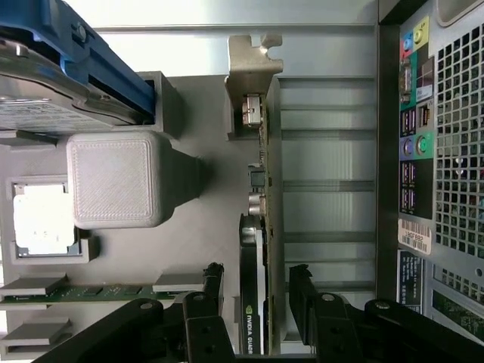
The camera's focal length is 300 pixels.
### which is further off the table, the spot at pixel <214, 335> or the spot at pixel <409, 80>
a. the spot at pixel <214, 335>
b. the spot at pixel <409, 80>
a.

